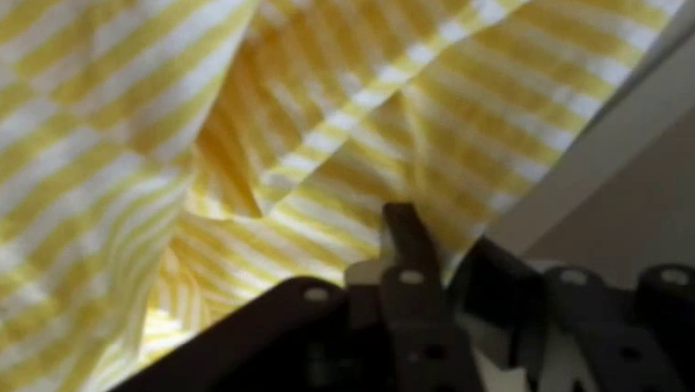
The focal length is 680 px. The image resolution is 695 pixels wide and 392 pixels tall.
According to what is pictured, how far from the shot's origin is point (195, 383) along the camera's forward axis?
96 mm

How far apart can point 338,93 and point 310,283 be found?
0.039m

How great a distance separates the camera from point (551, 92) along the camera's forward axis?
132mm

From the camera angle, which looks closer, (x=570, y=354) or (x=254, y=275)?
(x=570, y=354)

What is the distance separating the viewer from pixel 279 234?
16.6 cm

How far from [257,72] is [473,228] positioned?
5.6 cm

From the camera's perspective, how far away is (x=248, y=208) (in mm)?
154

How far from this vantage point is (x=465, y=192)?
5.64 inches

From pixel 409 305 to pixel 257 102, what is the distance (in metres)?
0.057

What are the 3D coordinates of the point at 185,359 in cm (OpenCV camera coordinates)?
(-2.4, 2.5, 10.1)

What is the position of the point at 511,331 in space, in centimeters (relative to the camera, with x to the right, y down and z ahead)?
(2.6, 2.2, 11.3)

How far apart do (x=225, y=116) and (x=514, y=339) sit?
7.9 cm

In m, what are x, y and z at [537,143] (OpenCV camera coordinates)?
(0.037, -0.010, 0.136)

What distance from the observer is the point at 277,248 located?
0.552 ft

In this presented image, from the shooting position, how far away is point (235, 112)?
0.489ft

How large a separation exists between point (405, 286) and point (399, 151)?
0.036 metres

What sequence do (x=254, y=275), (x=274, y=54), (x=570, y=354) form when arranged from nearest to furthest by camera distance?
(x=570, y=354) < (x=274, y=54) < (x=254, y=275)

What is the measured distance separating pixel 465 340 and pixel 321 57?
0.209 feet

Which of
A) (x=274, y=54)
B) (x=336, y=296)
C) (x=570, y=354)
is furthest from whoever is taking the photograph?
(x=274, y=54)

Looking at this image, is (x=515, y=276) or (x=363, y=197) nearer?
(x=515, y=276)

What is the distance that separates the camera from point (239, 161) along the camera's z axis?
0.152m

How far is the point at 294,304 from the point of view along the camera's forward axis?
0.382 ft
